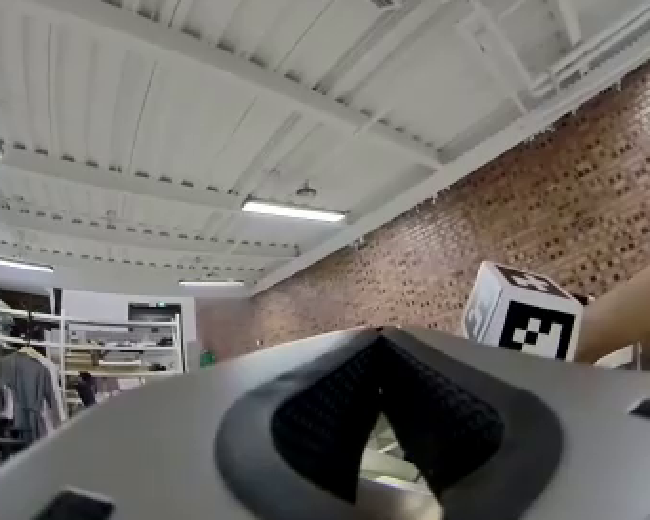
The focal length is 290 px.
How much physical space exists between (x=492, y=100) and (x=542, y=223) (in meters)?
1.28

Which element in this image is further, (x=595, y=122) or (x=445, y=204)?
(x=445, y=204)

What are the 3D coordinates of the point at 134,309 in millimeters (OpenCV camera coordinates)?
(-3606, 1064, 5170)

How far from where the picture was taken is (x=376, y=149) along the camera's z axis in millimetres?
2687

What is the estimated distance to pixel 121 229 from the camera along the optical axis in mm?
3522

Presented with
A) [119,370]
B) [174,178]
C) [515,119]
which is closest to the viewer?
[515,119]

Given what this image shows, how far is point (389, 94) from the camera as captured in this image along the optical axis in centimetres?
202.6

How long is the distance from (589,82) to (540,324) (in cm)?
293.4

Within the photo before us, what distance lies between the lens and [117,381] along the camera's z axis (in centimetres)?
374.6

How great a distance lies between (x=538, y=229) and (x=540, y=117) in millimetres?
1052

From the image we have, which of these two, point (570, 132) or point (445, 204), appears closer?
point (570, 132)

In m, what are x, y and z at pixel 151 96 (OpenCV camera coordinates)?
(-1.296, -1.106, 1.714)

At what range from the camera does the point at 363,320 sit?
12.124 feet

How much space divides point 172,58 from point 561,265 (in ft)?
10.80

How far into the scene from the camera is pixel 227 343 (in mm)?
5444

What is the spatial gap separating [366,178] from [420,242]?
0.97m

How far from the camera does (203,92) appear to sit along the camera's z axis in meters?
1.77

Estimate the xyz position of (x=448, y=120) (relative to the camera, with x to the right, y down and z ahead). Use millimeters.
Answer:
(1222, -1346, 2434)

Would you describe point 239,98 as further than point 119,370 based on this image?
No

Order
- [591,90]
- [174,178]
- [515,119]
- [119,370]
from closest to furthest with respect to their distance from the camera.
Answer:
[591,90]
[515,119]
[174,178]
[119,370]

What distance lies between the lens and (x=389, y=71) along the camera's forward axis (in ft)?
5.87

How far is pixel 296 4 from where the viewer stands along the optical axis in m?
1.23

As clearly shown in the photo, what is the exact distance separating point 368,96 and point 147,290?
15.901 feet
